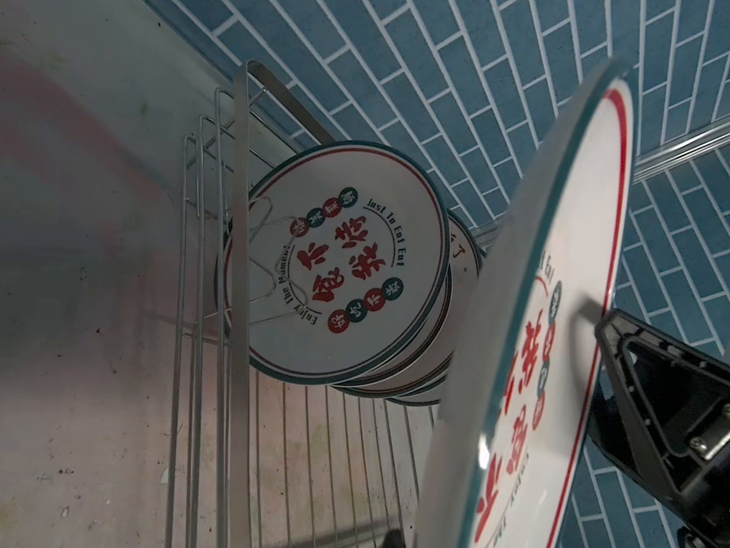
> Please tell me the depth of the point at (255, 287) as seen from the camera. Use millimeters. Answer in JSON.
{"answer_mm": 367}
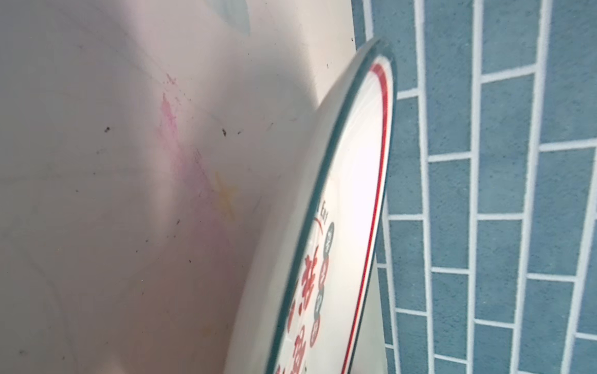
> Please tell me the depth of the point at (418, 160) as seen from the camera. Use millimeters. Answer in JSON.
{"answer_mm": 399}
